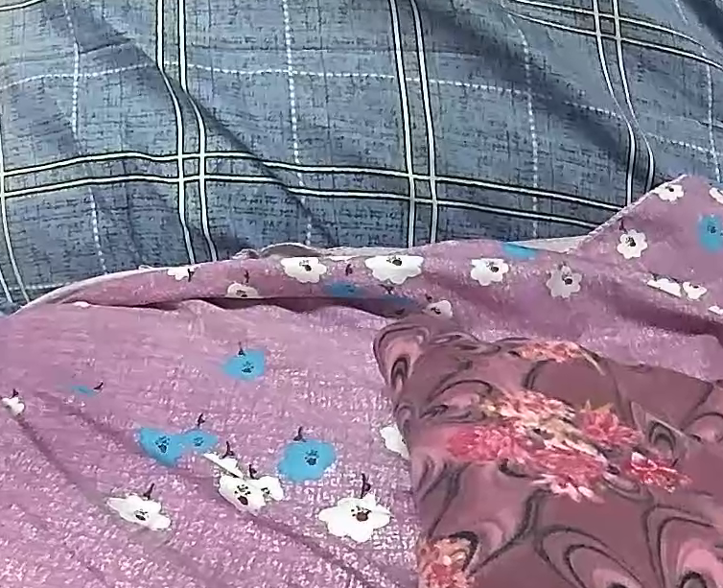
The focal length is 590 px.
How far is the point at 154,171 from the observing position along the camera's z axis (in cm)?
38.1

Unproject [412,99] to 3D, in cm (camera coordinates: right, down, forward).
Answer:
(3.6, -13.2, 39.0)

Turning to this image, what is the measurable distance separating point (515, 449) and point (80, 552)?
15.9 centimetres

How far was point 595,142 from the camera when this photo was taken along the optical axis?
1.286ft

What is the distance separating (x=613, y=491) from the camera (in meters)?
0.17

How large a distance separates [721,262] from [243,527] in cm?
34.4

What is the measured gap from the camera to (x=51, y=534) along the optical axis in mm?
195

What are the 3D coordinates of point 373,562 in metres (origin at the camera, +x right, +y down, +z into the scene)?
(0.005, 0.088, 0.186)

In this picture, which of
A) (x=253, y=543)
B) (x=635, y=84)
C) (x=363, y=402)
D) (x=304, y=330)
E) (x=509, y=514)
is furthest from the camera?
(x=635, y=84)

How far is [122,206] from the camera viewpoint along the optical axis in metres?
0.38

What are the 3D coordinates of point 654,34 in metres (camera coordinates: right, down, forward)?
(0.218, -0.208, 0.382)

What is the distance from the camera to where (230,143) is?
0.38m

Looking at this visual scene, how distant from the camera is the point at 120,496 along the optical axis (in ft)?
0.71

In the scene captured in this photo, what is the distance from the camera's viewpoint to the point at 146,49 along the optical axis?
37.5 cm

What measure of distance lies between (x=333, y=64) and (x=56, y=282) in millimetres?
244

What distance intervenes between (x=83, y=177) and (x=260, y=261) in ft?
0.49

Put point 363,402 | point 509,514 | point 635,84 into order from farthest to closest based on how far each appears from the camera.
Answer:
point 635,84
point 363,402
point 509,514

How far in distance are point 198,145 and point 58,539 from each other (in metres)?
0.27

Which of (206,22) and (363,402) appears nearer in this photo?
(363,402)

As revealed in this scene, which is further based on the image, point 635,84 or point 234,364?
point 635,84

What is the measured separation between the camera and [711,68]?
386 mm

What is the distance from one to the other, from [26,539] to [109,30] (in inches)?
13.41

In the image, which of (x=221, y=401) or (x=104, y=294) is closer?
(x=221, y=401)
